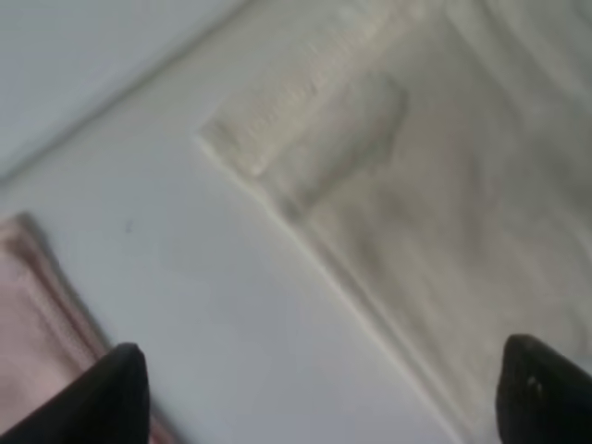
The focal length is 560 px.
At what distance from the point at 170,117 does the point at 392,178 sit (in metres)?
0.08

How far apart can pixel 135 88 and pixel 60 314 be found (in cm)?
8.5

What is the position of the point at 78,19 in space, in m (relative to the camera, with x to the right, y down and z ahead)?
(-0.077, -0.071, 0.202)

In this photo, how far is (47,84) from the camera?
0.20 meters

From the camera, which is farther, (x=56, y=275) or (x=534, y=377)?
(x=56, y=275)

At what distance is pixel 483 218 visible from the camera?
19.7 centimetres

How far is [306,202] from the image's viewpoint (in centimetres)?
19.9

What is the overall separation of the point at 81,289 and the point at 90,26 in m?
0.09

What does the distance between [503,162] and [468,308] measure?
0.172 ft

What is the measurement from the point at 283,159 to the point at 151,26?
0.07 meters

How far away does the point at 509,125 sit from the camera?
7.75 inches

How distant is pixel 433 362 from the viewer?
0.656 feet

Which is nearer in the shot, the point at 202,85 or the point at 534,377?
the point at 534,377

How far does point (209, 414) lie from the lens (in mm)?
204

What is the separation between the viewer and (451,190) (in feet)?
0.65

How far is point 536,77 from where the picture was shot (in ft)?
0.65

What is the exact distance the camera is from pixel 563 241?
0.20m

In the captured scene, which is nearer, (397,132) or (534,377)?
(534,377)

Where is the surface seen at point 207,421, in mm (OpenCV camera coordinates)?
(-31, 73, 204)

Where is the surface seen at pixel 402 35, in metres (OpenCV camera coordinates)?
(0.038, -0.064, 0.197)

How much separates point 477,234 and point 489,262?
11mm
